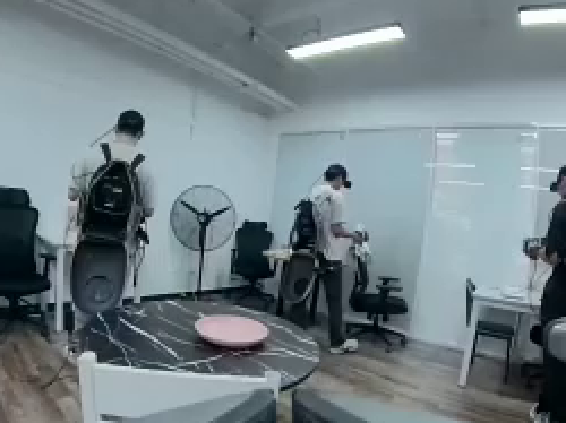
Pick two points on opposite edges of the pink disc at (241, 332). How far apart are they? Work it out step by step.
Actual size ≈ 24.4 cm
Edges: (195, 332), (268, 332)
Size in the image = 268 − 195 = 73 px
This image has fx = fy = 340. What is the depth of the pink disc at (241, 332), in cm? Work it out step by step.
Depth = focal length × actual size / size in the image = 340 × 24.4 / 73 = 113.6 cm
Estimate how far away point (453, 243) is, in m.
3.327
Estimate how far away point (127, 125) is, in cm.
200.9
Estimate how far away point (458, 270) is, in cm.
328.7
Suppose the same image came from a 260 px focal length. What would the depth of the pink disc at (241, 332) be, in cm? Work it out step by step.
Depth = focal length × actual size / size in the image = 260 × 24.4 / 73 = 86.9 cm
